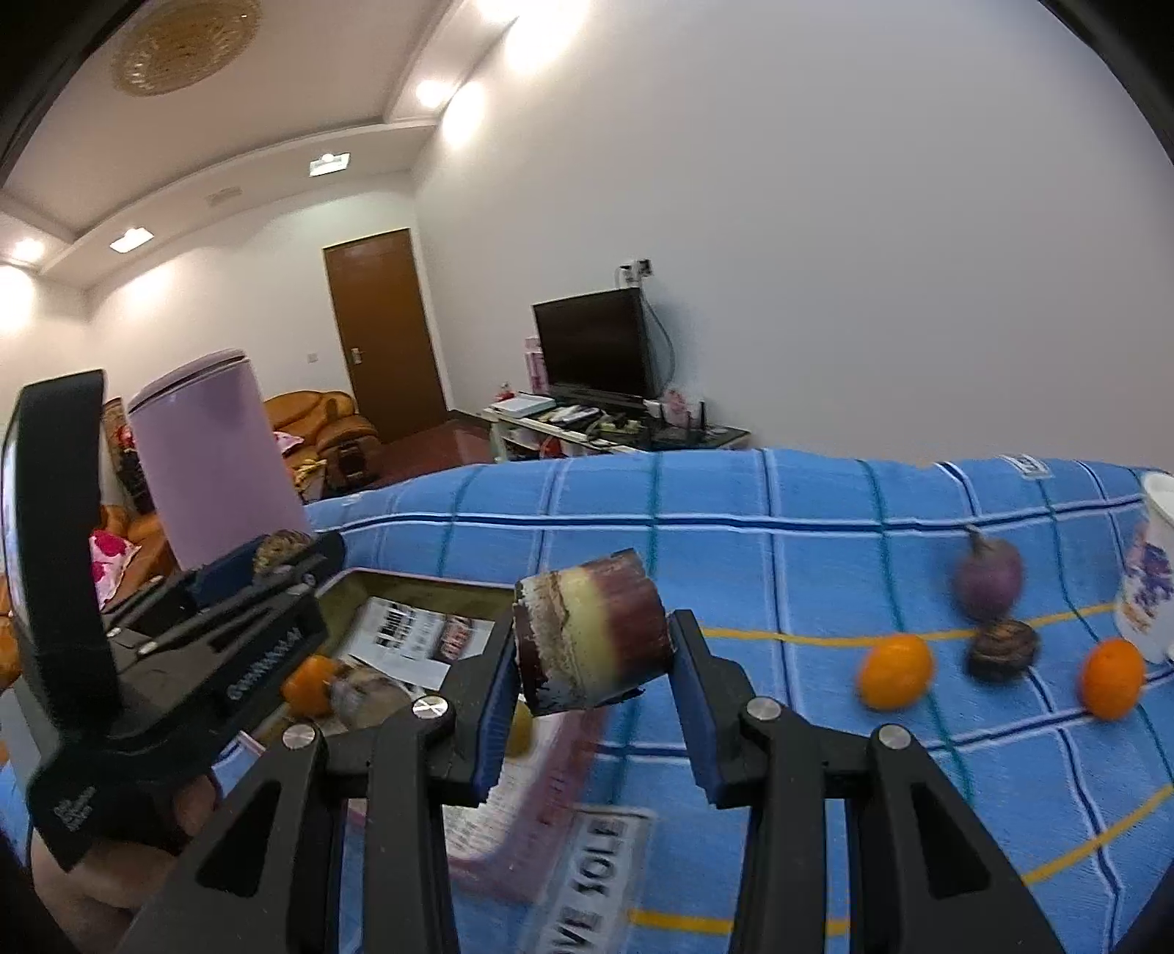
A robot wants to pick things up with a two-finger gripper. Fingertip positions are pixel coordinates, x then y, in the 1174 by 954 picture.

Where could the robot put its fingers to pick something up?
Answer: [[820, 688], [957, 675]]

